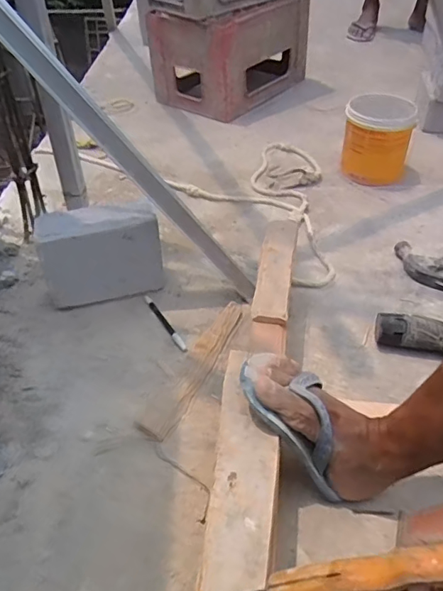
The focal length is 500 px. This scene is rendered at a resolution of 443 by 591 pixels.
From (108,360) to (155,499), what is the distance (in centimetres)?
24.3

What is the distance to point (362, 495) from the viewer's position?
2.055 ft

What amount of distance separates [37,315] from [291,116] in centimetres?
95.5

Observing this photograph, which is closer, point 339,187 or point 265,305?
point 265,305

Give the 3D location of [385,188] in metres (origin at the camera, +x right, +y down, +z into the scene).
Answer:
(0.384, -0.253, 1.160)

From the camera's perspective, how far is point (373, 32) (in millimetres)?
2104

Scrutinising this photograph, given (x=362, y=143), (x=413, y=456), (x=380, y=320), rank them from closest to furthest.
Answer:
(x=413, y=456) → (x=380, y=320) → (x=362, y=143)

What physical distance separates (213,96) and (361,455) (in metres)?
1.197

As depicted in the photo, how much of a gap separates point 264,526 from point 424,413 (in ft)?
0.638

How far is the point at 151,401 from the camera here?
747mm

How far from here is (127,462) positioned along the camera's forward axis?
68.5 centimetres

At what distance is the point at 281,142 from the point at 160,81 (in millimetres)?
530

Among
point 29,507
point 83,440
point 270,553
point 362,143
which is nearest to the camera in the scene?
point 270,553

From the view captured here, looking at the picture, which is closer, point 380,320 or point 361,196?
point 380,320

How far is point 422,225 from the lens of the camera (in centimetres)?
105.3

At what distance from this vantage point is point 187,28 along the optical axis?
1391 millimetres

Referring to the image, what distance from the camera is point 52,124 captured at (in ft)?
3.035

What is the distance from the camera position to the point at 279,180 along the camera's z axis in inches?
45.64

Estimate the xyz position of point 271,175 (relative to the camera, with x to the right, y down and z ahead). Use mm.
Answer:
(118, -284, 1162)

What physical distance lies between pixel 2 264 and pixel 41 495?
19.26 inches

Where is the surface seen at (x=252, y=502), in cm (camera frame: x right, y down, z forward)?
(3.1, 20.3, 51.3)

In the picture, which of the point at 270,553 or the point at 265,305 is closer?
the point at 270,553

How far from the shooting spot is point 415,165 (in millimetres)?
1250
